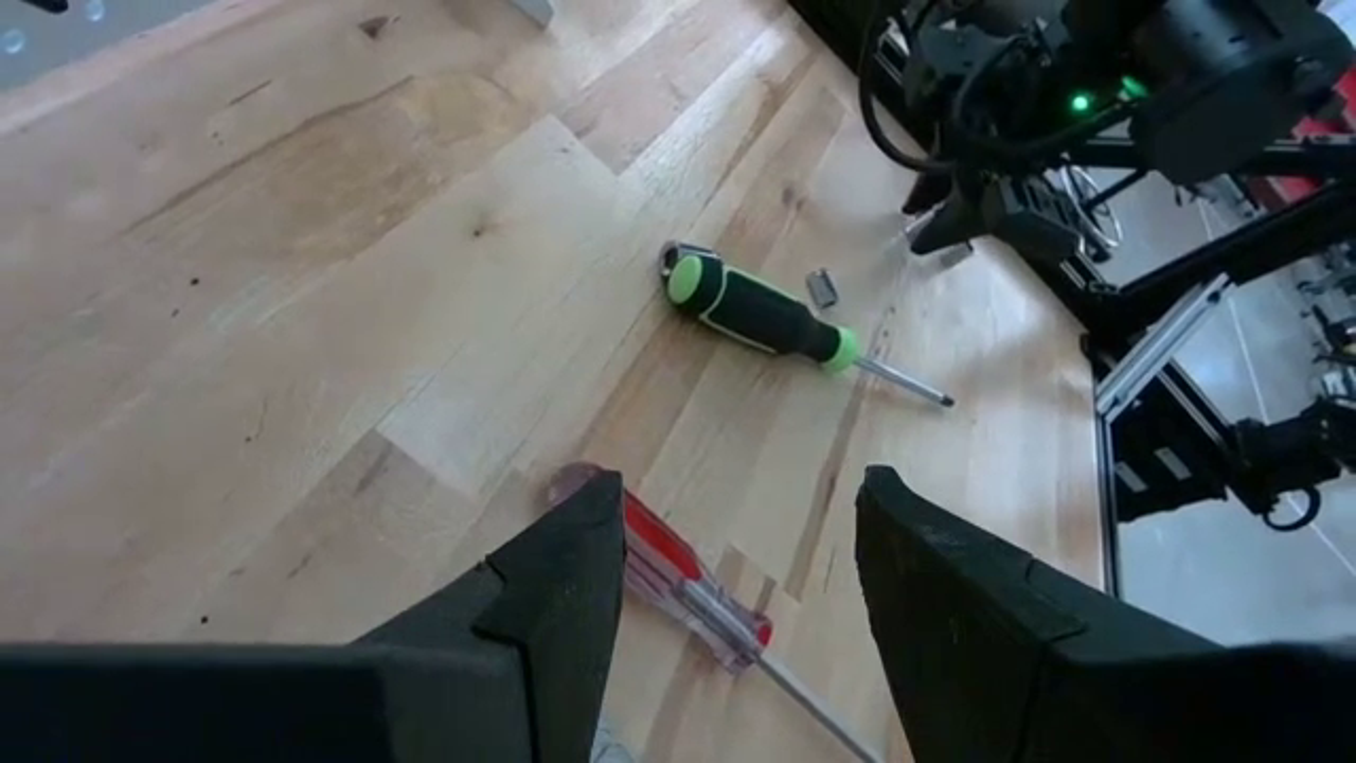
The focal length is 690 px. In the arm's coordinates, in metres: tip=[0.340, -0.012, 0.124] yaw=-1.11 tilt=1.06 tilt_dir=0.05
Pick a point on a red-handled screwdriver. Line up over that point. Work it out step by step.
Red-handled screwdriver: at (670, 579)
Going straight down, the gripper lands at: (456, 656)
Gap right in the picture ≈ 0.064 m
Gap up in the picture ≈ 0.030 m
Picture right, in the arm's axes = (cos(yaw), sin(yaw)) = (cos(-1.11), sin(-1.11)) = (0.445, -0.896)
Picture up, in the arm's axes = (-sin(yaw), cos(yaw)) = (0.896, 0.445)
Move = gap right * picture right + gap up * picture up = 0.064 * (0.445, -0.896) + 0.030 * (0.896, 0.445) = (0.055, -0.044) m
Goal = tip + move = (0.340, -0.012) + (0.055, -0.044) = (0.395, -0.056) m
Length of the move = sqrt(0.055^2 + (-0.044)^2) = 0.070 m
Lined up before moving (within 0.02 m)? 0.070 >= 0.02, so no
